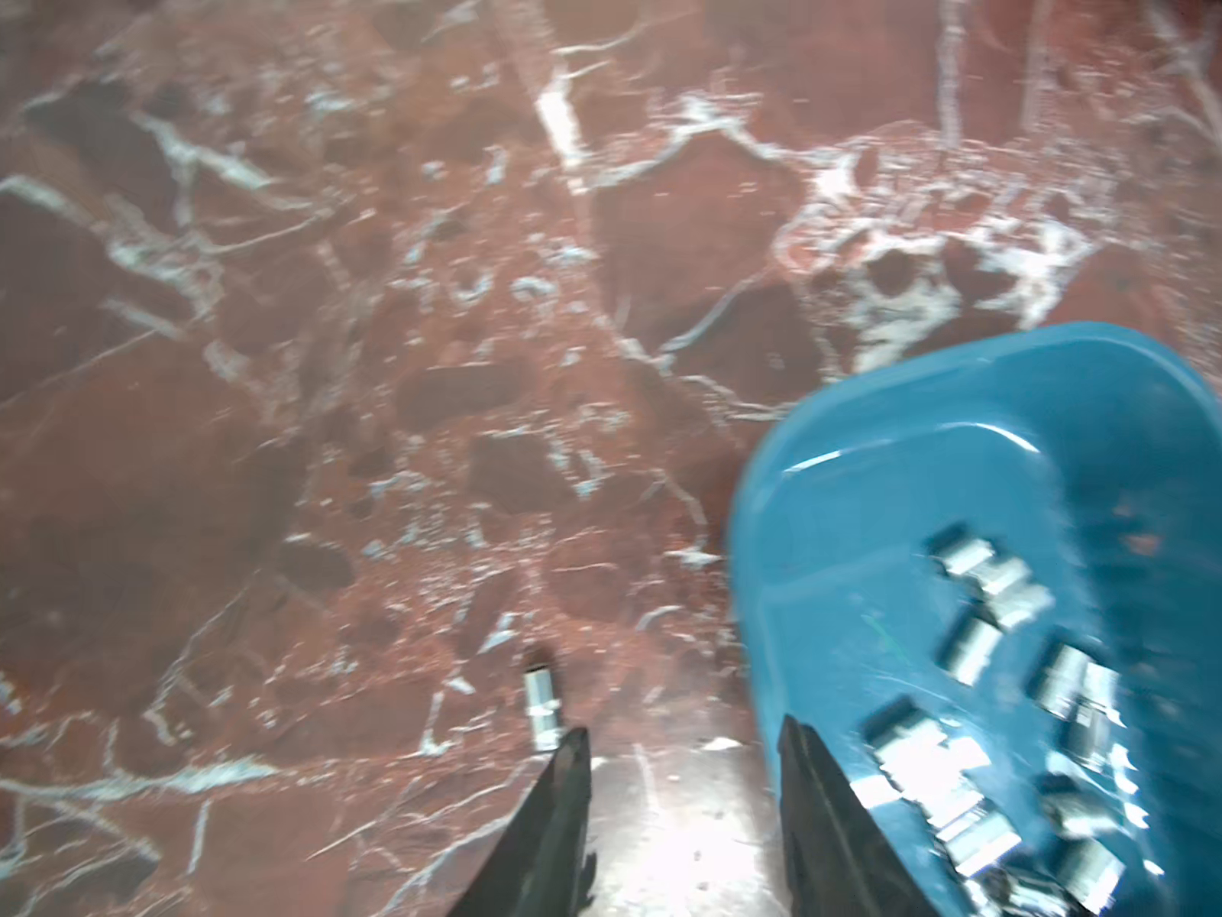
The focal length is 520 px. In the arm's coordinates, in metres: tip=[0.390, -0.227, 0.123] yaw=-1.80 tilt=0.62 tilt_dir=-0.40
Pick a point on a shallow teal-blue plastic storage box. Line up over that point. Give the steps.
Shallow teal-blue plastic storage box: at (1058, 441)
Where the gripper would land: (655, 638)
Gap right in the image ≈ 0.162 m
Gap up in the image ≈ 0.072 m
Image right, in the arm's axes = (cos(yaw), sin(yaw)) = (cos(-1.80), sin(-1.80)) = (-0.227, -0.974)
Image up, in the arm's axes = (-sin(yaw), cos(yaw)) = (0.974, -0.227)
Move = gap right × image right + gap up × image up = 0.162 × (-0.227, -0.974) + 0.072 × (0.974, -0.227) = (0.033, -0.174) m
Goal = tip + move = (0.390, -0.227) + (0.033, -0.174) = (0.423, -0.401) m
Length of the move = √(0.033² + (-0.174)²) = 0.177 m
Already lined up (within 0.02 m)? 0.177 ≥ 0.02, so no
